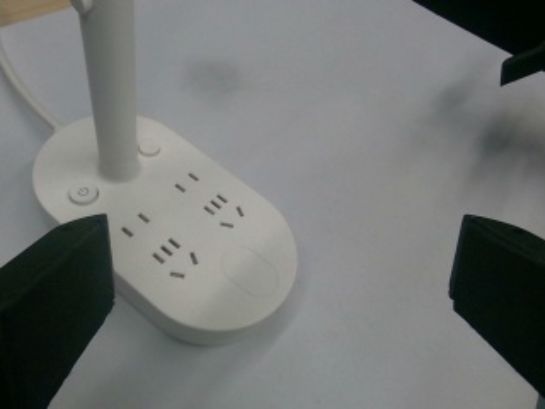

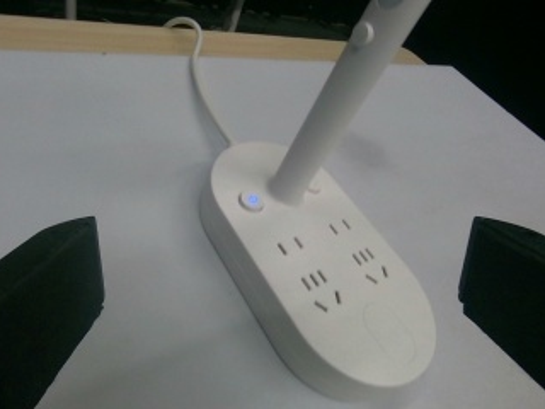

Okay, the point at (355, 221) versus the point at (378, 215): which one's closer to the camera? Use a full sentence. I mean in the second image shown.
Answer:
Weighing the point at (355, 221) against the point at (378, 215) for camera distance, the nearer is the point at (355, 221).
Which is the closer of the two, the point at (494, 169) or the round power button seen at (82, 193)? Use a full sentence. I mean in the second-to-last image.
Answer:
Looking at the point at (494, 169) and the round power button seen at (82, 193), what sits nearer the lens is the round power button seen at (82, 193).
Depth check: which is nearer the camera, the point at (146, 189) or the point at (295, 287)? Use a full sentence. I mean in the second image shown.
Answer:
When the point at (146, 189) and the point at (295, 287) are compared by distance to the camera, the closer is the point at (295, 287).
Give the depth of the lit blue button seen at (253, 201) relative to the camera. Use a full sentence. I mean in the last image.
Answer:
Measured from the camera, the lit blue button seen at (253, 201) is 22.6 centimeters away.
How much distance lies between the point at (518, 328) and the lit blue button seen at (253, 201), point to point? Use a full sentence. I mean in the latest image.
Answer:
The vector from the point at (518, 328) to the lit blue button seen at (253, 201) has a length of 16.3 centimeters.
